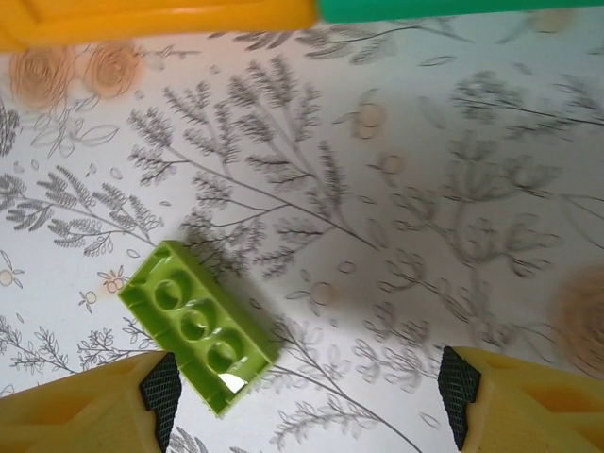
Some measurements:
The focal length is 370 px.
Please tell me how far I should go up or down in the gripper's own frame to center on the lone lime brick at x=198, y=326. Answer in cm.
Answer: 2.6 down
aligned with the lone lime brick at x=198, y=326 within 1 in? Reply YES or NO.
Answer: NO
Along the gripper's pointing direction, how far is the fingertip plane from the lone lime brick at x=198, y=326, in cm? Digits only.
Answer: 4.7
